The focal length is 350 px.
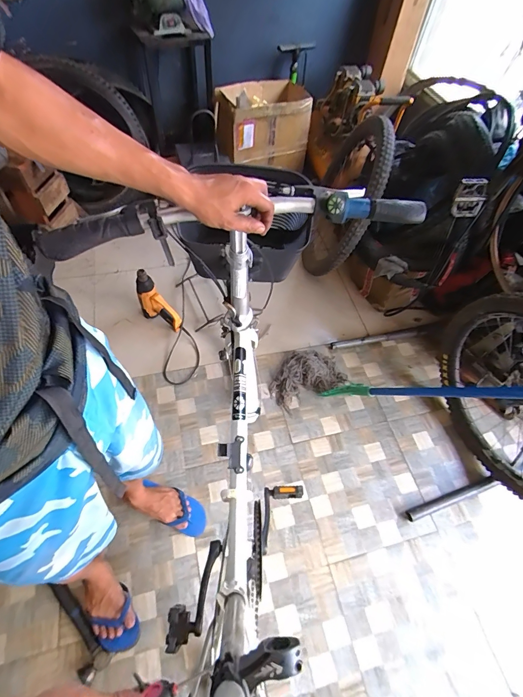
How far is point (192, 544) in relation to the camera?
3.620 feet

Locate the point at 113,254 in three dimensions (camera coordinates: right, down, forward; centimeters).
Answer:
(-71.5, -45.5, 169.3)

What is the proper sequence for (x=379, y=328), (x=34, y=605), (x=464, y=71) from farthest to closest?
(x=464, y=71) → (x=379, y=328) → (x=34, y=605)

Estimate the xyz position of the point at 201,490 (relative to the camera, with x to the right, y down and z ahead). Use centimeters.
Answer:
(-20.2, 48.0, 118.4)

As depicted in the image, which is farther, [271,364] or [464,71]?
[464,71]

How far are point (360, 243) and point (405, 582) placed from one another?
48.81 inches

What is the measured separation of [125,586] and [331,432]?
81.9cm

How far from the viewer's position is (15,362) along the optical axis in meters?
0.317

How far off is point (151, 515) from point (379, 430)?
0.858 m

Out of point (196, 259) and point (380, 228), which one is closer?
point (196, 259)

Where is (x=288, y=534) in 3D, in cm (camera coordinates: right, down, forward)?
(8.7, 60.2, 113.4)

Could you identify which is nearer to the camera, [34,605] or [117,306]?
[34,605]

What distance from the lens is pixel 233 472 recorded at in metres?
0.752

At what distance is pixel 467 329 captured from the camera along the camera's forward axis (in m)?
1.157

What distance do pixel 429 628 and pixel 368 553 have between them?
240 millimetres

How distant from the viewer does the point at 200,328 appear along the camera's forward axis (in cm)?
153.4

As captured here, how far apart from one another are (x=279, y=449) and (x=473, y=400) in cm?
76.3

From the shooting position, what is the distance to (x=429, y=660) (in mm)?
987

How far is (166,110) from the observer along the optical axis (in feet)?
5.246

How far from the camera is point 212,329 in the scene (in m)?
1.515

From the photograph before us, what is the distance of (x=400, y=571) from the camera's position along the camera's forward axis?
3.606 ft

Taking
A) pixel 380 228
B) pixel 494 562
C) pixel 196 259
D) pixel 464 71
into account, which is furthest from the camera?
pixel 464 71

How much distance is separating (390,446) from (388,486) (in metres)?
0.146
